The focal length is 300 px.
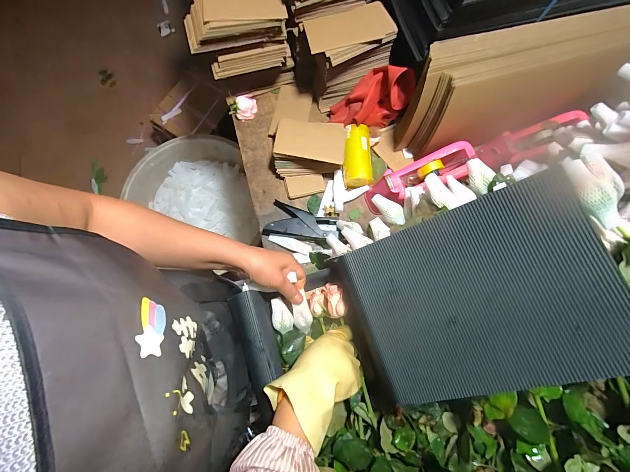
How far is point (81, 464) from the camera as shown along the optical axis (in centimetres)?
16.2

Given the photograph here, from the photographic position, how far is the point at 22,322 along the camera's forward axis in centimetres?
16.3

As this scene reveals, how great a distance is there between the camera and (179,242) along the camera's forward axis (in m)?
0.42

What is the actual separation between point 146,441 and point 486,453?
0.43m

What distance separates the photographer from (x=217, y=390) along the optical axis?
384mm

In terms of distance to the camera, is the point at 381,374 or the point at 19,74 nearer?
the point at 381,374

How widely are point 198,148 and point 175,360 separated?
1094mm

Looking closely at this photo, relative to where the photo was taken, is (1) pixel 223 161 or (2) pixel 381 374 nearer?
(2) pixel 381 374

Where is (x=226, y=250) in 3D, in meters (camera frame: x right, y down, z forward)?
(-0.131, 0.021, 0.434)

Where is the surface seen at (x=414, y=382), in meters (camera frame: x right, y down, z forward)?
(0.127, 0.187, 0.378)

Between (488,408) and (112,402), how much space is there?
371 millimetres

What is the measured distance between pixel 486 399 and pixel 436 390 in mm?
54

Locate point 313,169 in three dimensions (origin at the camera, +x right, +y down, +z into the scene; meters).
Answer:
(-0.003, -0.142, 0.630)

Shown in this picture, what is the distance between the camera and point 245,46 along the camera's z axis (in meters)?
0.57

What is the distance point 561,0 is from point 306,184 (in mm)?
505

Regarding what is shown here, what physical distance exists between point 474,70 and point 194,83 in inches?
46.75

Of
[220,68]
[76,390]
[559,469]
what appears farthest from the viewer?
[220,68]

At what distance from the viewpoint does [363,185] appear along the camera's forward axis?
0.63m

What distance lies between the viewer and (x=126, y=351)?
0.21 meters

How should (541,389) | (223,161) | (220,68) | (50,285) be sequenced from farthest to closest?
(223,161), (220,68), (541,389), (50,285)

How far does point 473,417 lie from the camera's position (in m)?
0.40

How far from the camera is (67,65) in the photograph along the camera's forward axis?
1.81 m

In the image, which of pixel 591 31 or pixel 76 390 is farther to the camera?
pixel 591 31
